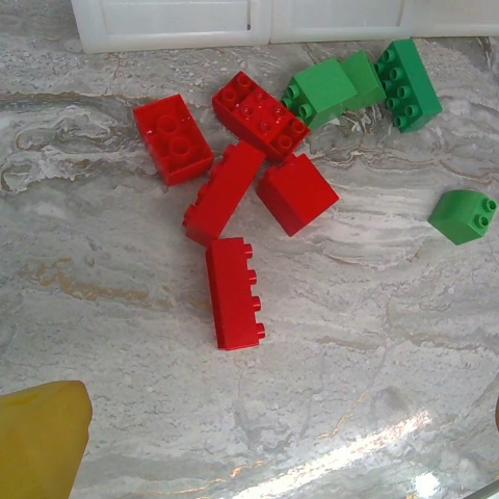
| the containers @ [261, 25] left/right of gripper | Left |
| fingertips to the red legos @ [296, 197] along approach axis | 17.7 centimetres |
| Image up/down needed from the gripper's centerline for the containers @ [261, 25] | Up |
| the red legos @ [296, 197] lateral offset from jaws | Right by 0.4 centimetres |
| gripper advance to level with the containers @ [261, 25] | 24.2 centimetres |
